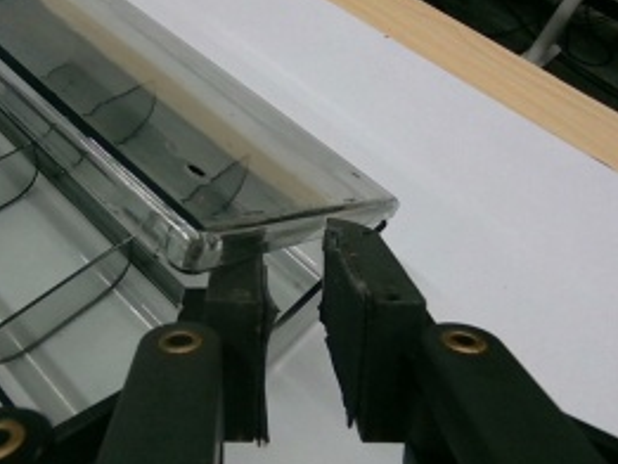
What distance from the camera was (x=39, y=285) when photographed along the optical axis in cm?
18.0

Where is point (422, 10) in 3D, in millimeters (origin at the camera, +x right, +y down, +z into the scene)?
(84, -166, 397)

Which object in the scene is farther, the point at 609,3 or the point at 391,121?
the point at 609,3

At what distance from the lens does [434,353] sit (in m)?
0.071

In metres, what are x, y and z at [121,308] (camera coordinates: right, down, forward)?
(-0.068, 0.028, 0.182)

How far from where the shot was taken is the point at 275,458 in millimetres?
168

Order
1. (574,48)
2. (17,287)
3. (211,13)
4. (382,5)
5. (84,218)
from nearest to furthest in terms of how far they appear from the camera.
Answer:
(17,287), (84,218), (211,13), (382,5), (574,48)

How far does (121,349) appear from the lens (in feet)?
0.570

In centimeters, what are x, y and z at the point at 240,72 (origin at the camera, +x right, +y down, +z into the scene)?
(-3.8, -8.7, 27.8)

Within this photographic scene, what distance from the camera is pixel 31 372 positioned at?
16.2 centimetres

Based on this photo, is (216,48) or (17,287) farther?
(216,48)

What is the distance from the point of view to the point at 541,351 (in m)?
0.217

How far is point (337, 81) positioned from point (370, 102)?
0.074 ft

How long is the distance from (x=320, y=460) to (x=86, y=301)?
98 mm

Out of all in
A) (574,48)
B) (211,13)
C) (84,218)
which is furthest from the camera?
(574,48)

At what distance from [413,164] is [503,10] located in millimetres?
1662

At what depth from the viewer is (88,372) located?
0.546 ft

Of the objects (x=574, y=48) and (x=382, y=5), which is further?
(x=574, y=48)

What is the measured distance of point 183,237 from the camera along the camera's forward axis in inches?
3.45

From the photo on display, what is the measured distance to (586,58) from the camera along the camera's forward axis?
164.4cm

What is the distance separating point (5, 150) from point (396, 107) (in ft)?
0.648

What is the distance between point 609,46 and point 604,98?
289 millimetres

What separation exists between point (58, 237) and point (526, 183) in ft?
0.737
